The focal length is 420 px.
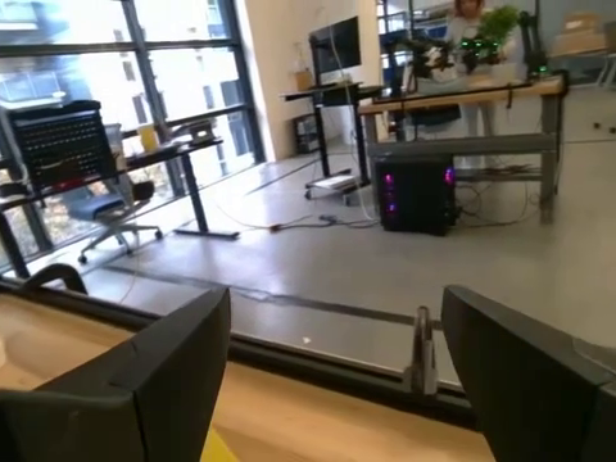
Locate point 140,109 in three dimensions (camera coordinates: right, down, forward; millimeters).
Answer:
(-1521, -1099, 3733)

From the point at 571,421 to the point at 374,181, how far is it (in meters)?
2.682

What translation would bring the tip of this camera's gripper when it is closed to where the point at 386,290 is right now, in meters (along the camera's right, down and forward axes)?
(0.369, 0.268, 1.898)

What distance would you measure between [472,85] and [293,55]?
2.971 m

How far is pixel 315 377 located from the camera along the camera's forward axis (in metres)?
0.343

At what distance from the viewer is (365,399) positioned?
315 millimetres

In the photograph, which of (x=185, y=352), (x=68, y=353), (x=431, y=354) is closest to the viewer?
(x=185, y=352)

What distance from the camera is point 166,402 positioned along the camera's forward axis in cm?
6.7

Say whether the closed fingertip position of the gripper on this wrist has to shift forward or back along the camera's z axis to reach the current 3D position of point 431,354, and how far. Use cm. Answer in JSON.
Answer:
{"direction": "forward", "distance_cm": 20.0}

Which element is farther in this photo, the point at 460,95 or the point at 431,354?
the point at 460,95

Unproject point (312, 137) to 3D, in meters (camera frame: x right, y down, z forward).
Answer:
(0.050, -1.132, 5.079)

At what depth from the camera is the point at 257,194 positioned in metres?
4.013

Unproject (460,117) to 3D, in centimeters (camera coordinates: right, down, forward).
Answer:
(103.5, -77.5, 285.3)

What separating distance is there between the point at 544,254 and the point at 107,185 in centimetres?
301.0

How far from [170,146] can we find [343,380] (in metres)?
2.547

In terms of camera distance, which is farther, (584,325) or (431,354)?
(584,325)

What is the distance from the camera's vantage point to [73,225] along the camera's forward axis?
3.256m

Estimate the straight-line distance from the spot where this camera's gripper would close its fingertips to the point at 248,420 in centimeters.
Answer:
24.8

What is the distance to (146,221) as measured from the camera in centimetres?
355.4

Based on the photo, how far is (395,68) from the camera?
2.446 metres

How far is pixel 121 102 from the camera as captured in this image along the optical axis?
141.68 inches

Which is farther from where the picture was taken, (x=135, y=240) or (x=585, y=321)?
(x=135, y=240)

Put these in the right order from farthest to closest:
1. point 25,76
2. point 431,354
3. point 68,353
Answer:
point 25,76 → point 68,353 → point 431,354

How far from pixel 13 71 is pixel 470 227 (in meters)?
3.370

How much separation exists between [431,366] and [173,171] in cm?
398.6

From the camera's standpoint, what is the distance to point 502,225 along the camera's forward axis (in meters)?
2.474

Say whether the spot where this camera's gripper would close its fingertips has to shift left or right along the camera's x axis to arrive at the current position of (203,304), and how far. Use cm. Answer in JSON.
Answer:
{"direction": "left", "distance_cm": 3.2}
